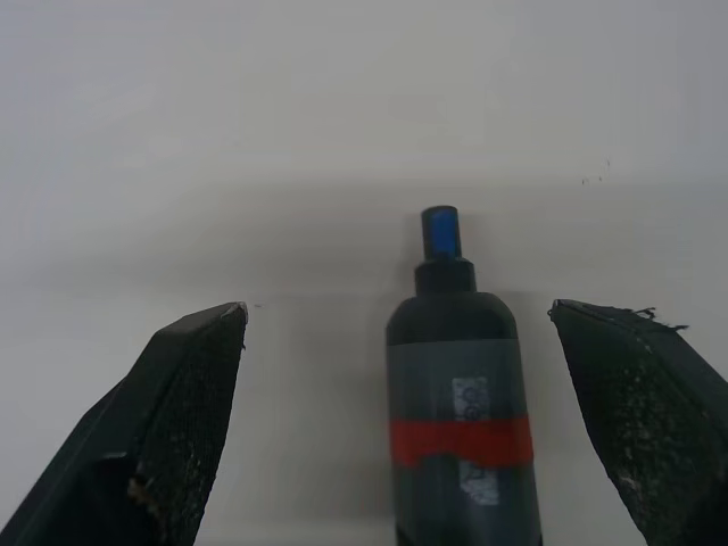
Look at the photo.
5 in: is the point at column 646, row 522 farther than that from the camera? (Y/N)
N
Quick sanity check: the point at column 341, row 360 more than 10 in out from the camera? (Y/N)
N
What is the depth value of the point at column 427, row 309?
4 in
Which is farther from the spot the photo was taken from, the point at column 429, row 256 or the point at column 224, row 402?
The point at column 429, row 256
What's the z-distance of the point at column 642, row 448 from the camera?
3 in
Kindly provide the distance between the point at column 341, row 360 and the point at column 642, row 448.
3 in
